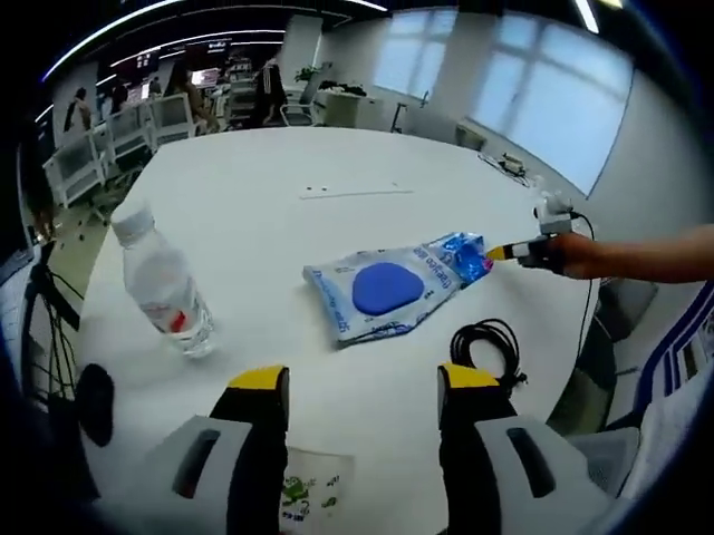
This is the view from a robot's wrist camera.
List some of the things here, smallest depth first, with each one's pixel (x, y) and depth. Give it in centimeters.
1. white wet wipes pack: [334, 281]; 29.7 cm
2. coiled black cable: [495, 331]; 30.1 cm
3. blue plastic wrapper: [463, 253]; 39.4 cm
4. green potted plant: [304, 75]; 250.3 cm

